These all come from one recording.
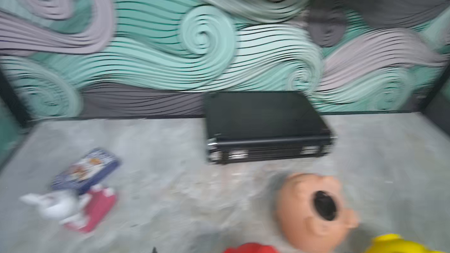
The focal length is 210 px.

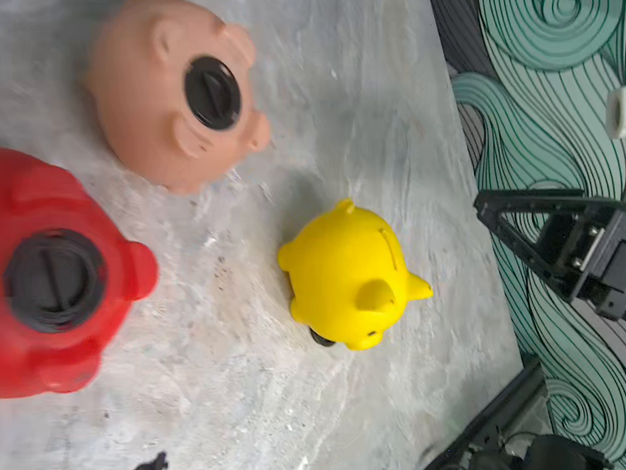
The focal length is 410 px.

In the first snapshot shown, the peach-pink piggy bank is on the right.
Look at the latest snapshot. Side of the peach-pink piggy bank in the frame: left.
